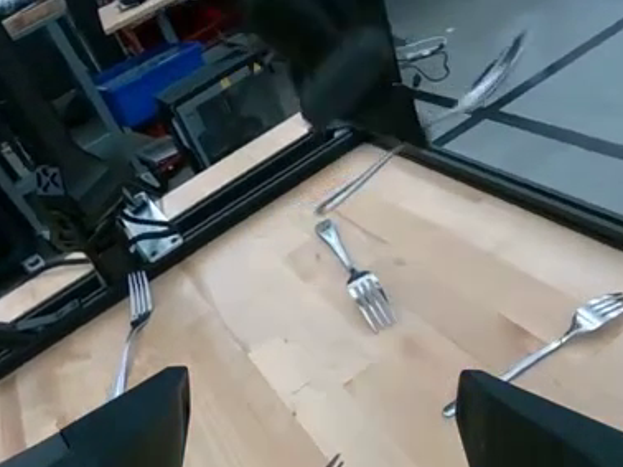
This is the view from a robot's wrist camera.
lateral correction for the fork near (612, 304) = right
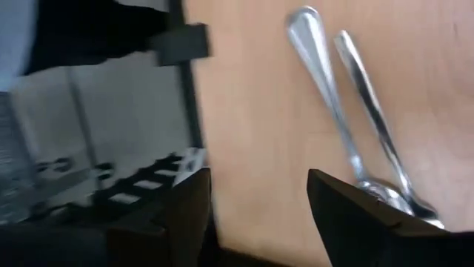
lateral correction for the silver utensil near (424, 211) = right
